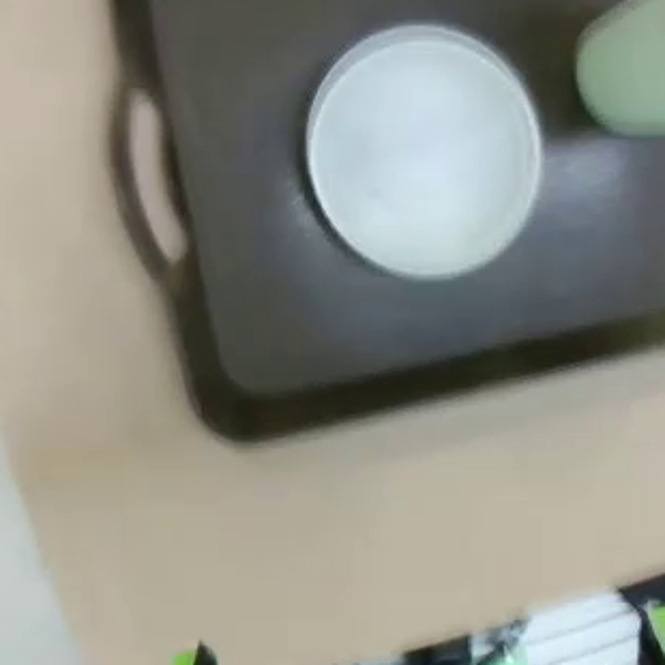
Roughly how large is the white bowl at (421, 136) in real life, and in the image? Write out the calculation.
Real span ≈ 14.1 cm
Edge pixels: (424, 26), (424, 277)
Span in the image = 277 - 26 = 251 px
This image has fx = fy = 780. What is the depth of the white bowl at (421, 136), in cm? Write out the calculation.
Distance from the camera = focal length * real span / span in the image = 780 * 14.1 / 251 = 43.8 cm
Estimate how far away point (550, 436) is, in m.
0.492
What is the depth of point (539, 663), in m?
0.709
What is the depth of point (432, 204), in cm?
42.2
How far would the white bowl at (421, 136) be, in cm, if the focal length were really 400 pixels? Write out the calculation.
Distance from the camera = focal length * real span / span in the image = 400 * 14.1 / 251 = 22.5 cm
